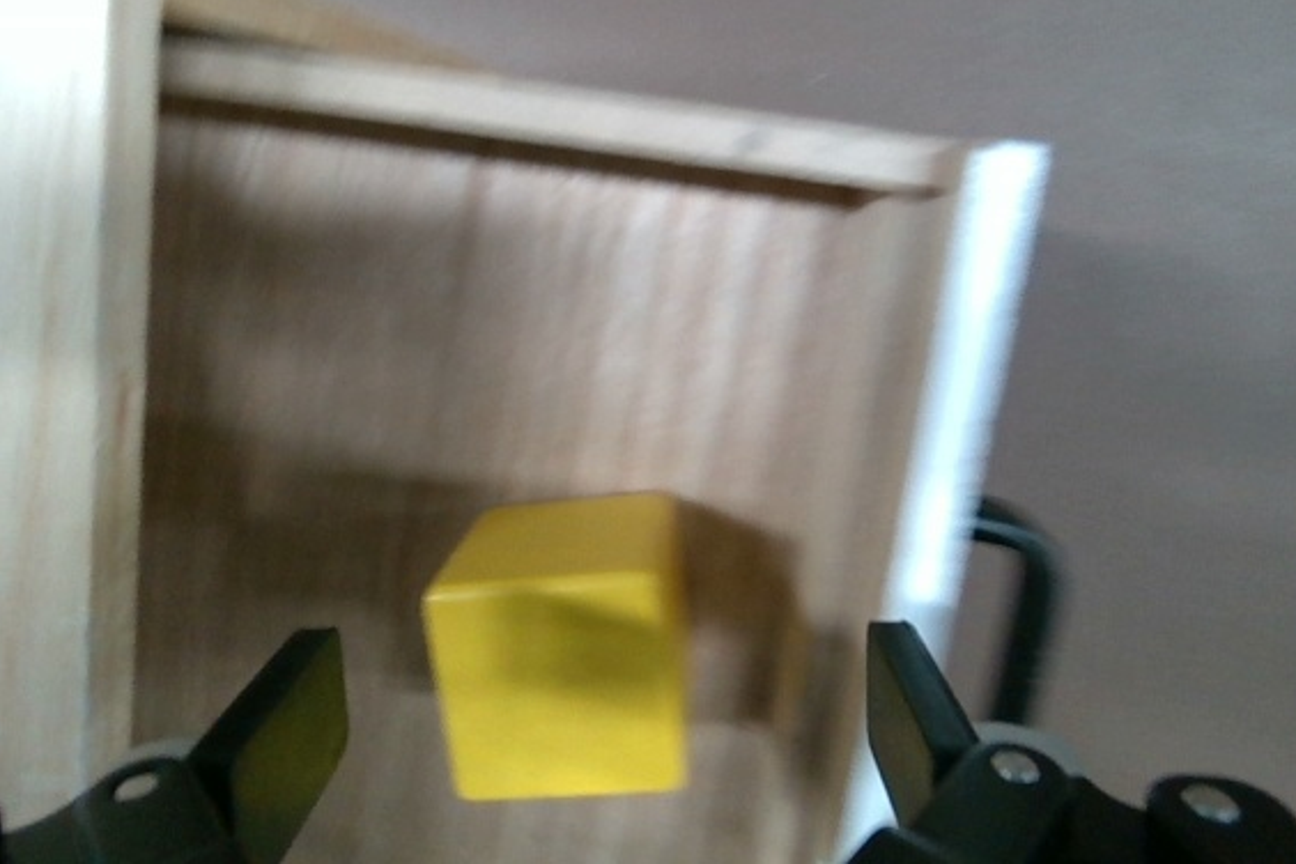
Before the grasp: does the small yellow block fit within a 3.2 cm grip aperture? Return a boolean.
False
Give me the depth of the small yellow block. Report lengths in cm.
16.6
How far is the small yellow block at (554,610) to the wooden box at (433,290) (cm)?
8.2
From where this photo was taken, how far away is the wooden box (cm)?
20.9
